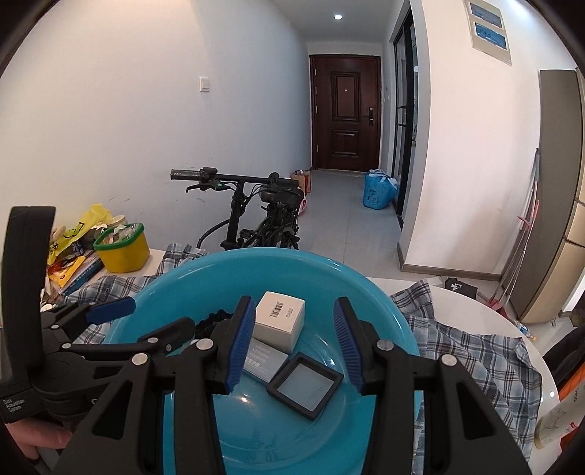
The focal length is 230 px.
Which is closest to the camera between the black square-framed case at 305,387 and the tabletop at 472,314? Tell me briefly.
Answer:
The black square-framed case, by the look of it.
Please report the distance between the lens and the surface at 433,170. (in m) Tell me briefly.
Answer:
Somewhere near 1.111 m.
distance from camera to the surface at 355,127? (in m) Tell me briefly.
Answer:
3.381 m from the camera.
Where along the depth axis is the surface at 266,402, counting from the camera? (in m) Tell me briefly.
Answer:
Around 0.223 m.
Could you estimate how far the surface at 255,246 is from the camera? (in m) Answer in a sentence.
Answer:
I'd say 1.078 m.
2 m: is the surface at 167,243 farther than that from the camera?
Answer:
no
